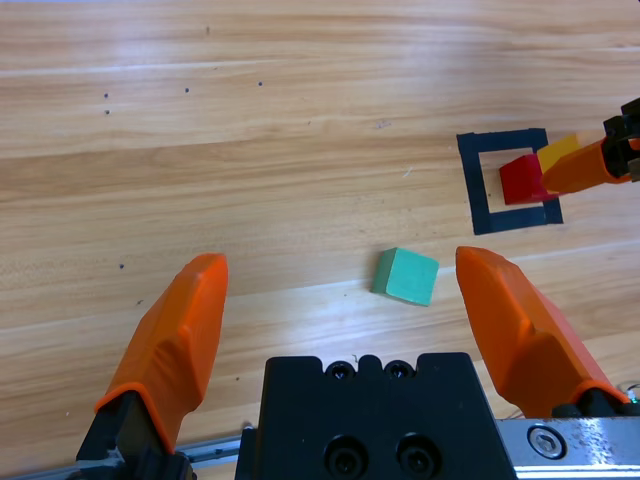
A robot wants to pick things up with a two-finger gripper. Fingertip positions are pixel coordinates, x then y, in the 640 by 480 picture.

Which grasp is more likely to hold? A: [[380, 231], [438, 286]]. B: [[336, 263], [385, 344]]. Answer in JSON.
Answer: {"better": "A", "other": "slips"}

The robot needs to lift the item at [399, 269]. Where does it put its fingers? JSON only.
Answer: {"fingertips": [[386, 317], [410, 239]]}

